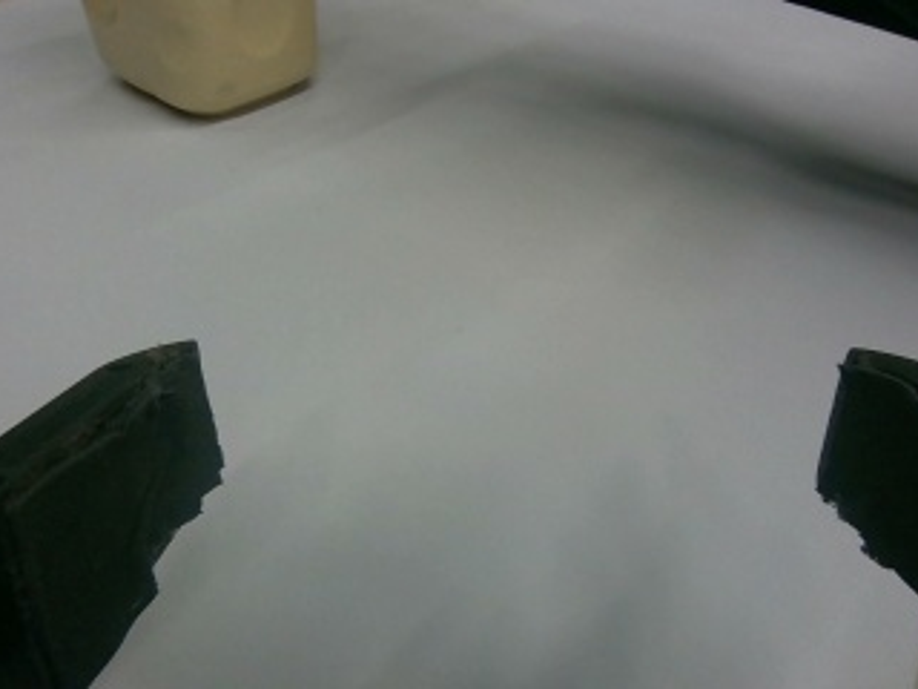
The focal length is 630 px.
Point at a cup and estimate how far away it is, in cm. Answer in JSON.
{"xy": [207, 50], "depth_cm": 25.6}
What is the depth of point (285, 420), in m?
0.173
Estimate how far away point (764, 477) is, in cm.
17.7
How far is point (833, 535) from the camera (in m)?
0.167
